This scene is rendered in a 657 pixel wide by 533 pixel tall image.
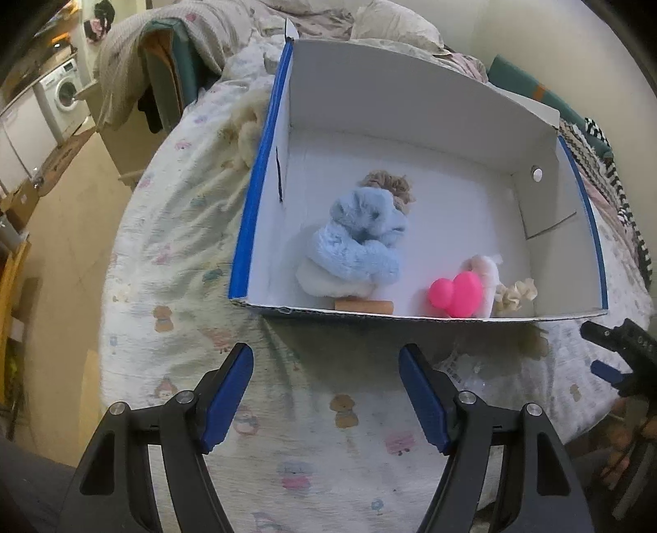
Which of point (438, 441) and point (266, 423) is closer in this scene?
point (438, 441)

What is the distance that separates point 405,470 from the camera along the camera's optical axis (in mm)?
153

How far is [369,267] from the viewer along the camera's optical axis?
0.594ft

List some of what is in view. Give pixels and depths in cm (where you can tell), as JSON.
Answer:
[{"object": "washing machine", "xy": [62, 89]}, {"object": "cream scrunchie", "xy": [515, 295], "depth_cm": 21.0}, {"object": "floor", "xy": [69, 246]}, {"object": "printed bedsheet", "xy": [184, 307], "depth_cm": 19.6}, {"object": "blue cardboard box", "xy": [262, 164], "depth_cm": 11.8}, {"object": "pillow", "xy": [389, 23]}]

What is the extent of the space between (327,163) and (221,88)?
0.311 meters

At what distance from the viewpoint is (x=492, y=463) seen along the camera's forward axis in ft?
0.509

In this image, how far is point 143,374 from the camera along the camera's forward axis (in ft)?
0.523

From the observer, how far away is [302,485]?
14.0cm

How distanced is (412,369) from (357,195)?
0.431 feet

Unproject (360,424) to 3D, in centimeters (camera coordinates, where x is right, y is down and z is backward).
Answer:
(2.7, 11.4, -17.3)

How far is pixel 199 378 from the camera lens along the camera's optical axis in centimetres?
17.3

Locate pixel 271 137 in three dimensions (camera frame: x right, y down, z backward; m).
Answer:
(-0.030, -0.079, -0.124)

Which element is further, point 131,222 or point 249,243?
point 131,222

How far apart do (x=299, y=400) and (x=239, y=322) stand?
78 millimetres

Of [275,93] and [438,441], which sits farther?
[275,93]

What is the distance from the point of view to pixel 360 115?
23.3 centimetres

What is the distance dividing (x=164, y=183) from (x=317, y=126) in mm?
195

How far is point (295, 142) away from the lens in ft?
0.833
